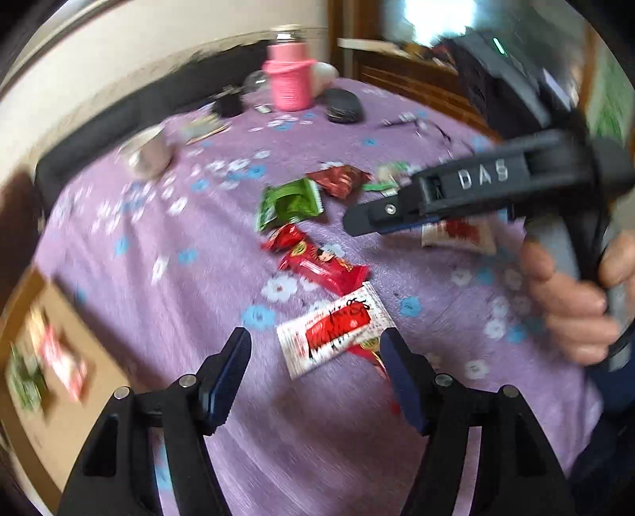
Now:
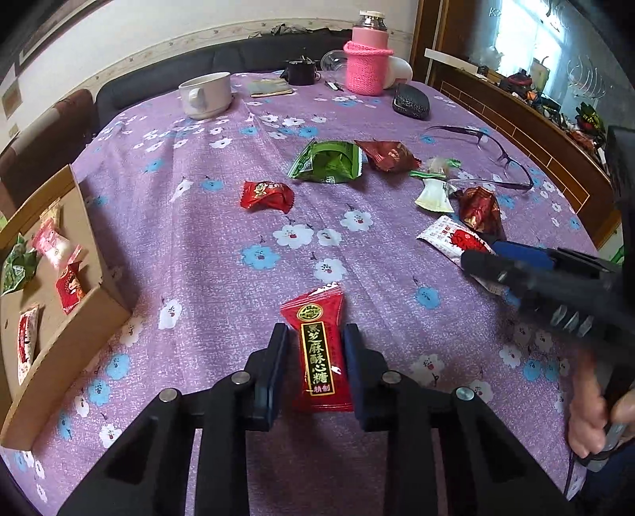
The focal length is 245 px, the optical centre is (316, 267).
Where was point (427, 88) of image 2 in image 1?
[353, 83]
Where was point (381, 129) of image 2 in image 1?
[323, 147]
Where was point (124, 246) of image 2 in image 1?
[127, 340]
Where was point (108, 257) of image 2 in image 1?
[117, 354]
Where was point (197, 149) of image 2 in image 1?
[157, 218]
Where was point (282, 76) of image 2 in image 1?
[211, 110]
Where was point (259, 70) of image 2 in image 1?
[185, 105]
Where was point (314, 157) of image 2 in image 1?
[274, 205]
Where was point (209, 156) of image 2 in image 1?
[172, 225]
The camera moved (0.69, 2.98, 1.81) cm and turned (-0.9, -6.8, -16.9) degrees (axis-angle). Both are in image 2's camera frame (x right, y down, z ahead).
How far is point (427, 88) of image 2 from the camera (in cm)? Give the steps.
Match in image 1: (353, 83)
Lens distortion: too large to triangulate
Depth by eye ≈ 47.8 cm
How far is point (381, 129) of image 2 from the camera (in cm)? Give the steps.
Match in image 1: (323, 147)
Lens distortion: too large to triangulate
Depth by eye ≈ 28.2 cm
